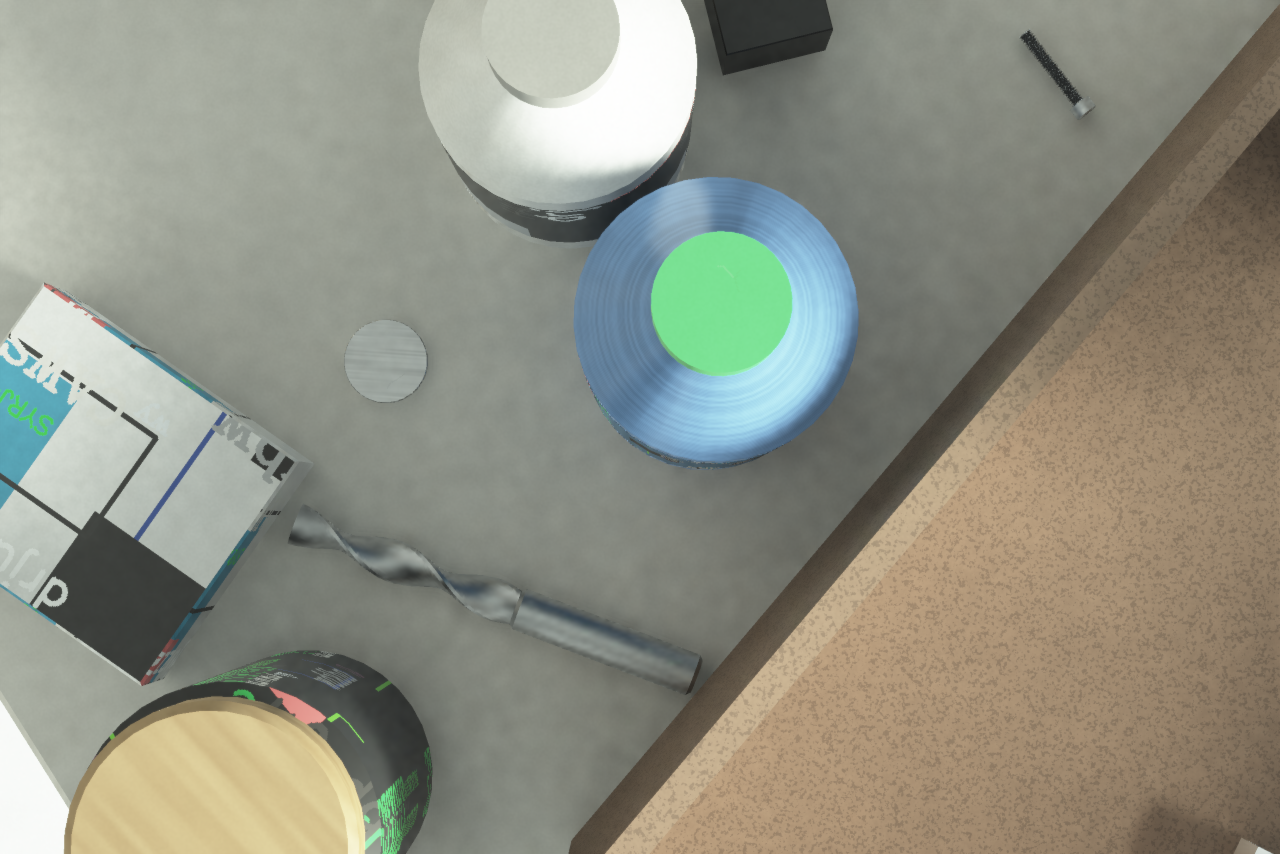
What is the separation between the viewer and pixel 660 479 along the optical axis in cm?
65.0

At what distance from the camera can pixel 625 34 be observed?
0.54 m

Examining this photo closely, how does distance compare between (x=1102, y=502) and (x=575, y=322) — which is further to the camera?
(x=1102, y=502)

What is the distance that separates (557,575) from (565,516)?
0.02 metres

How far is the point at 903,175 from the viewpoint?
2.141 ft

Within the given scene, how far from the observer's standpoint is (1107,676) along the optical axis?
2.114ft

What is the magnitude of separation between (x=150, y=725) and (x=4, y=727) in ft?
3.61

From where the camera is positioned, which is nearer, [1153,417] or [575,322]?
[575,322]

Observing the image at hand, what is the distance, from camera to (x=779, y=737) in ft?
2.11

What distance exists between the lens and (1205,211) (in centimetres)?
64.9

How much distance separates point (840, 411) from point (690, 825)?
11.8 cm

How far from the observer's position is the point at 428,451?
0.65 meters

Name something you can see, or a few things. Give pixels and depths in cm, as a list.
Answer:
- box (124, 486): 62.0 cm
- coin (386, 361): 64.9 cm

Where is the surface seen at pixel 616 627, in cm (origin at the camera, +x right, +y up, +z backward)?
(-0.6, -5.3, -63.9)

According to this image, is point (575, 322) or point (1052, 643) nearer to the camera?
point (575, 322)

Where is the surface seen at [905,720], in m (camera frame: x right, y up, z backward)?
(0.071, -0.079, -0.644)

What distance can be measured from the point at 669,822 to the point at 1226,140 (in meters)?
0.19

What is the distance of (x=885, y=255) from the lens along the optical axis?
65.2 centimetres
